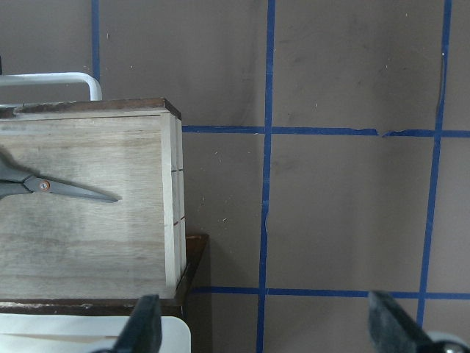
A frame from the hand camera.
**How far do I shift left or right to line up with the white bar handle? Tell me briefly.**
Maybe 196 millimetres left.

**How much more must the gripper move forward for its fingers to be level with the white bar handle? Tell me briefly.**
Still 193 millimetres.

**Give the vertical distance between the gripper's pointing direction and the white bar handle in the hand-mounted camera view. Tell me briefly.**
Should be 138 millimetres up.

